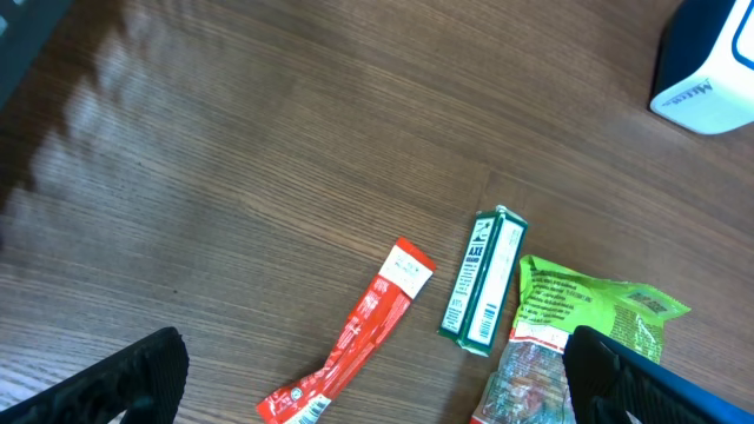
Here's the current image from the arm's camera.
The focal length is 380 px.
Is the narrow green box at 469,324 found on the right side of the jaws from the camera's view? yep
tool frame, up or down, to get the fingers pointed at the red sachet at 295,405 down
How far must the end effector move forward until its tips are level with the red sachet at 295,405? 3.5 in
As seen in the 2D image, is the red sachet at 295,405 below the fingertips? yep
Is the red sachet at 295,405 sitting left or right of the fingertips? left
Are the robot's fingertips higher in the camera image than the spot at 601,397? yep
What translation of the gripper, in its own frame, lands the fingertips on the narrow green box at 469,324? right: 2.4 in; down: 4.1 in; forward: 4.9 in
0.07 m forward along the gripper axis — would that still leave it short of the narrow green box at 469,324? yep
